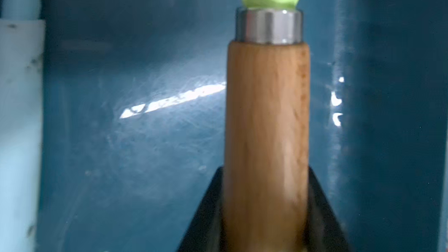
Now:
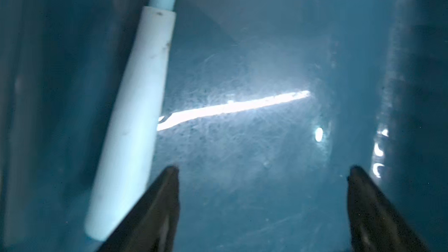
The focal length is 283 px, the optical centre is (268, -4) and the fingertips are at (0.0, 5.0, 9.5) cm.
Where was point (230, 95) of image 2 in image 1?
[141, 103]
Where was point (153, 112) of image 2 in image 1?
[24, 146]
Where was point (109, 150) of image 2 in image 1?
out of view
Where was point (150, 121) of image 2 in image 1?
[20, 158]
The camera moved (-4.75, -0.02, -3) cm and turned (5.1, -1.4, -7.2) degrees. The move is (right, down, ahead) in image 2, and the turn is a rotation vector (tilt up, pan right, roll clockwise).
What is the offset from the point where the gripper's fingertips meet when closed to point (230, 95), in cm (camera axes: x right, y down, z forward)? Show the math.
Match in image 1: (141, 103)
Lens distortion: small
Corrected for the turn = (141, 103) rotated by (-5.1, 1.4, 7.2) degrees = (131, 114)
Disparity in x = 131 - 230 = -99 px
Pixels from centre = 131 - 268 = -137 px
Depth = (focal length * move right - pixels from centre * move ahead) / disparity = (283 * (-4.75) - (-137) * (-3)) / (-99) = (-1344.25 - 411) / (-99) = -1755.25 / (-99) = 17.7 cm
Right of the camera ~ -2.4 cm
Down from the camera ~ 5.8 cm
From the fingertips = (right, down, depth) - fingertips = (-2.4, 5.8, 17.7) - (0.0, 5.0, 9.5) = (-2.4, 0.8, 8.2) cm
Between the fingers? no
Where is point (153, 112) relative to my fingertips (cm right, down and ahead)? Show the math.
Match in image 1: (24, 146)
Lens distortion: small
Corrected for the turn = (24, 146) rotated by (-5.1, 1.4, 7.2) degrees = (6, 143)
Disparity in x = 6 - 153 = -147 px
Pixels from centre = 6 - 268 = -262 px
Depth = (focal length * move right - pixels from centre * move ahead) / disparity = (283 * (-4.75) - (-262) * (-3)) / (-147) = (-1344.25 - 786) / (-147) = -2130.25 / (-147) = 14.5 cm
Right of the camera ~ -5.9 cm
Down from the camera ~ 5.6 cm
From the fingertips = (right, down, depth) - fingertips = (-5.9, 5.6, 14.5) - (0.0, 5.0, 9.5) = (-5.9, 0.6, 5.0) cm
Between the fingers? no
